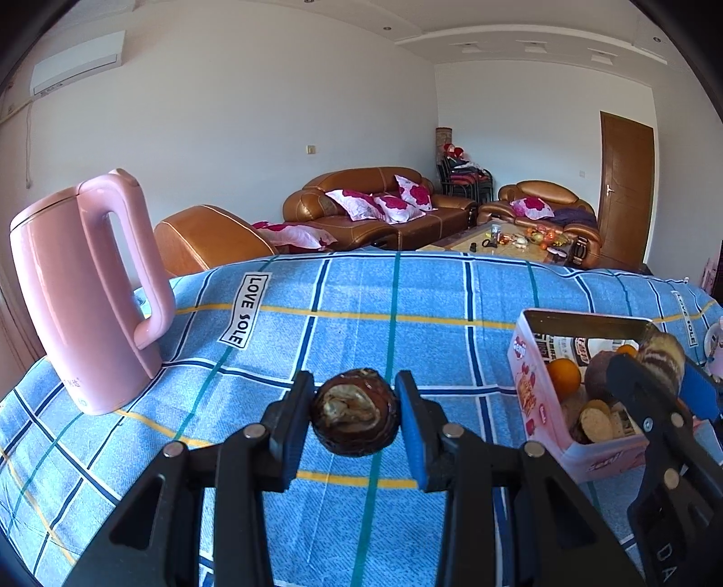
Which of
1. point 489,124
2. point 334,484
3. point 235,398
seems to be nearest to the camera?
point 334,484

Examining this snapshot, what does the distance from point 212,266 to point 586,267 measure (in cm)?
328.9

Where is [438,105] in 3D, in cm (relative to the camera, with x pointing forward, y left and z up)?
(346.3, -138.3, 332.8)

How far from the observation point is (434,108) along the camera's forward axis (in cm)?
344.4

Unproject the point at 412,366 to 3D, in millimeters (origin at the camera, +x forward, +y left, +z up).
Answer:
(231, -51, -50)

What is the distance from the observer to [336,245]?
1.723 metres

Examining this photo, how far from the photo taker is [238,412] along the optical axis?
0.195 m

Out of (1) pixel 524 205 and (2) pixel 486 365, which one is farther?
(1) pixel 524 205

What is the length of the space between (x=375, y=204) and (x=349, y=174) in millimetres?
560

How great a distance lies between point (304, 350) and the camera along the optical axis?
25.1 centimetres

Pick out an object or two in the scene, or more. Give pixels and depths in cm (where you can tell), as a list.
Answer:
- tall pink kettle (86, 294)
- dark brown round fruit (354, 418): 9.5 cm
- blue checked cloth (362, 316): 26.8 cm

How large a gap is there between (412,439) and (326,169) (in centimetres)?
288.7

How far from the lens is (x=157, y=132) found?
4.340 ft

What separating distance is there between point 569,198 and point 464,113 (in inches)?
81.45

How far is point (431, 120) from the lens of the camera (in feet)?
11.358

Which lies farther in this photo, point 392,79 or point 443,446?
point 392,79

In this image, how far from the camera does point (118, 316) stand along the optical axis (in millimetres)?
191

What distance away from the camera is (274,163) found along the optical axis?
214.6 cm
